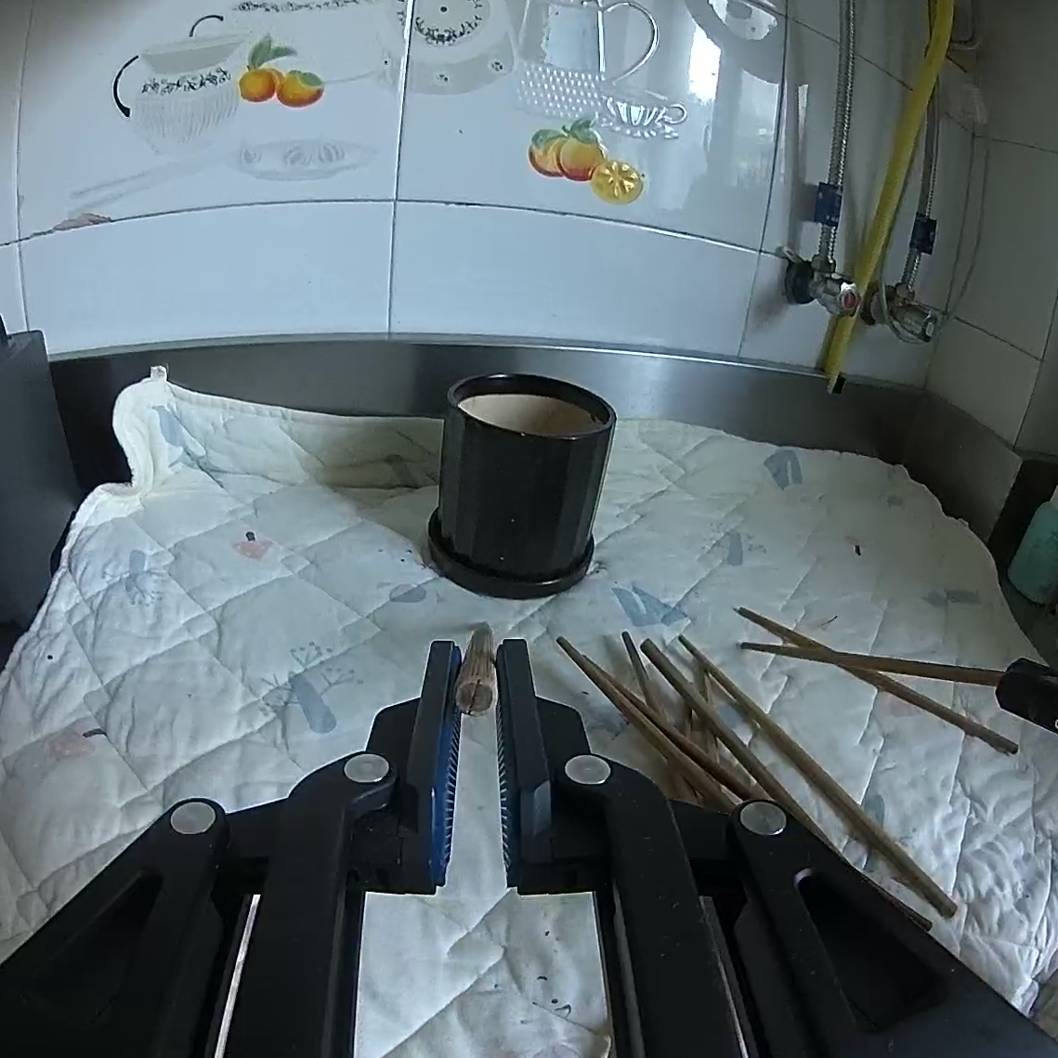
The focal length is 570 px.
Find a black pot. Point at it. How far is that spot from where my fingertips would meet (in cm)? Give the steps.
Where the fingertips would meet: pixel (482, 655), depth: about 13.1 cm
Black pot: pixel (525, 494), depth: about 32.4 cm
Ahead = object depth - fingertip depth = 32.4 - 13.1 = 19.3 cm
Right of the fingertips: about 2.4 cm
Down from the fingertips: about -4.2 cm
Total distance = sqrt(ahead^2 + right^2 + down^2) = sqrt(19.3^2 + 2.4^2 + (-4.2)^2) = 19.9 cm
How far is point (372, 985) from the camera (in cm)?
15.0
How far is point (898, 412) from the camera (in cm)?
55.1
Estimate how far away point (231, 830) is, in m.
0.061
